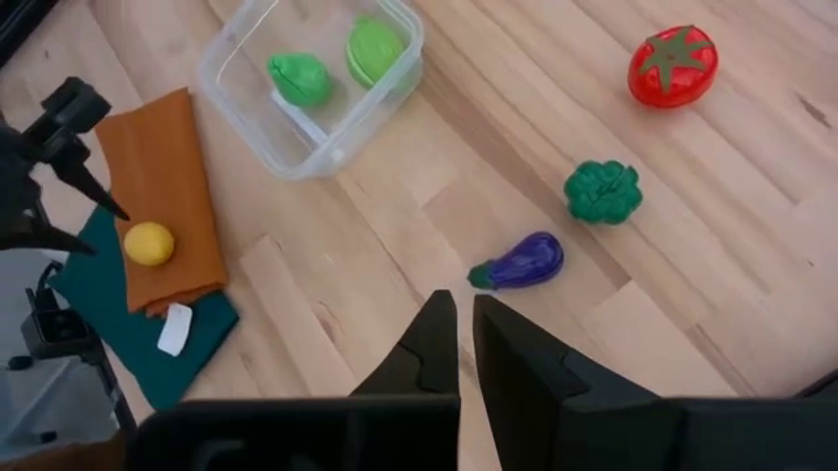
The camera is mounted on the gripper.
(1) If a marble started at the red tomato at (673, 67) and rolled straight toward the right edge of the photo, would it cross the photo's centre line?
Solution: No.
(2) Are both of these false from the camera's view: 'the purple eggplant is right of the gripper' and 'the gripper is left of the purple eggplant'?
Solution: No.
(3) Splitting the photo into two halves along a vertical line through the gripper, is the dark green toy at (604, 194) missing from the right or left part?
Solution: Left.
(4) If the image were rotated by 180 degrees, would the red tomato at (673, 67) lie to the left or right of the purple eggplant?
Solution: Left.
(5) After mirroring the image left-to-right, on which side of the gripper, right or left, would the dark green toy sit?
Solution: Left.
